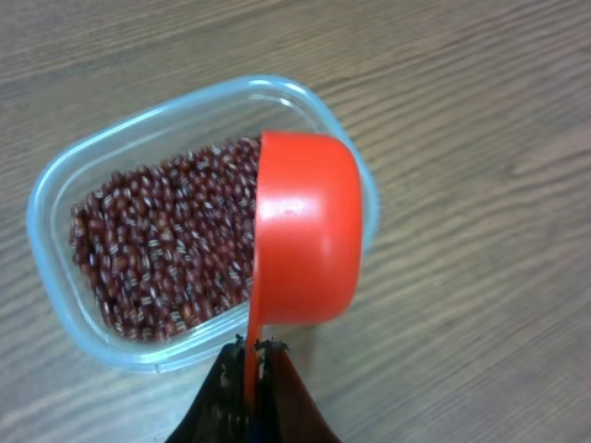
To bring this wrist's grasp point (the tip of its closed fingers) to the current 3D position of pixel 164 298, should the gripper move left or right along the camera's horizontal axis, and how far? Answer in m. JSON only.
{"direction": "left", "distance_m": 0.059}

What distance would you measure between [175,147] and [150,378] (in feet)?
0.436

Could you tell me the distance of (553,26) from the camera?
363mm

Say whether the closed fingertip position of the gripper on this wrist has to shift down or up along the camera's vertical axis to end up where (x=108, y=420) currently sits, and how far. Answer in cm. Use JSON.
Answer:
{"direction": "down", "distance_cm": 7.6}

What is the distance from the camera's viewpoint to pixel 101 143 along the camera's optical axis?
0.187 metres

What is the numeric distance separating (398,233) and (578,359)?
0.450 ft

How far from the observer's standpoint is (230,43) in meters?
0.306

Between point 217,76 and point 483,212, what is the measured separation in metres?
0.216

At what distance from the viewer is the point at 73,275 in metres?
0.176

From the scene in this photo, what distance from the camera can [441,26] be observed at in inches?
13.54

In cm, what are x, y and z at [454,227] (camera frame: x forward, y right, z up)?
(28.5, 10.9, -0.4)

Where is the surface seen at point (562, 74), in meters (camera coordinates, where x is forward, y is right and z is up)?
(0.346, 0.219, 0.122)

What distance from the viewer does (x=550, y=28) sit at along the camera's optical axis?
1.184 feet

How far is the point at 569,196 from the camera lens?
30.8 centimetres

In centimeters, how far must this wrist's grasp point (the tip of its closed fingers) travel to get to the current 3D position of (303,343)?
15.5

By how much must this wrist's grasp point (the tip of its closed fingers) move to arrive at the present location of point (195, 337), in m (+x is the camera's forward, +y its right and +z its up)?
(0.074, -0.035, -0.015)

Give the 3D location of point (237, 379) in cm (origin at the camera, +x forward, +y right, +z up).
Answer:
(7.2, -1.1, -2.9)

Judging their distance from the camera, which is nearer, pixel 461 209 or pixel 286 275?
pixel 286 275

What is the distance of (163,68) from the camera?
0.290 m

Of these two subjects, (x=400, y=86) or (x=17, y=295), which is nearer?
(x=17, y=295)

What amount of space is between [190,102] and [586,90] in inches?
12.92

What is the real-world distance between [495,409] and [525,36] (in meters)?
0.300

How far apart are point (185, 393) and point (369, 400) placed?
10.8 cm

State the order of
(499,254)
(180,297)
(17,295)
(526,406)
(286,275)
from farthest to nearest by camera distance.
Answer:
(499,254), (526,406), (17,295), (180,297), (286,275)

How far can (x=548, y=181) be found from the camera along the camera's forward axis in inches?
12.16

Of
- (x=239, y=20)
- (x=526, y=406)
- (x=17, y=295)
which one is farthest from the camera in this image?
(x=239, y=20)

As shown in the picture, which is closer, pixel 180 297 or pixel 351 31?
pixel 180 297
